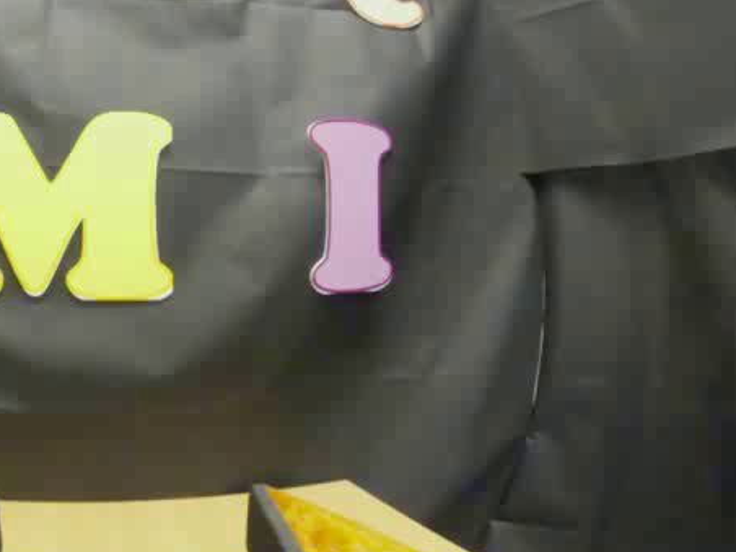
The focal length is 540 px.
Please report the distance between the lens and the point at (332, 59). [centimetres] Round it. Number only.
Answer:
95
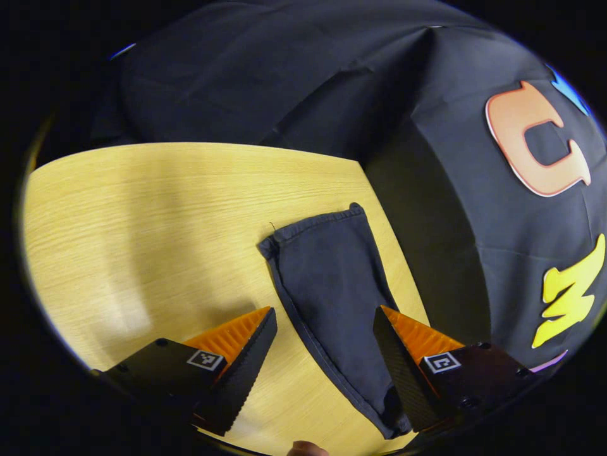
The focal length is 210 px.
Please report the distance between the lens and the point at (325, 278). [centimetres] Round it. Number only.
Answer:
22
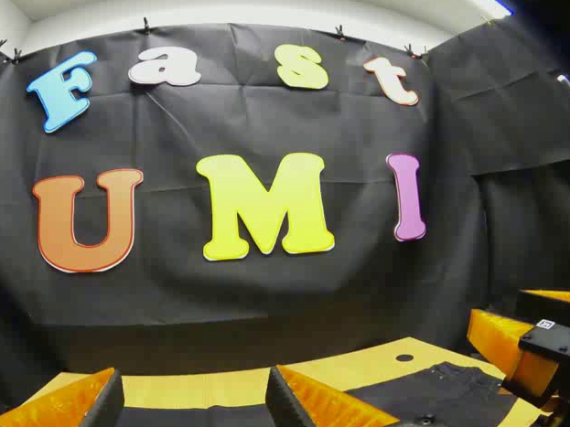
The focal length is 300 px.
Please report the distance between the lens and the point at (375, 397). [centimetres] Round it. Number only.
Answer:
51
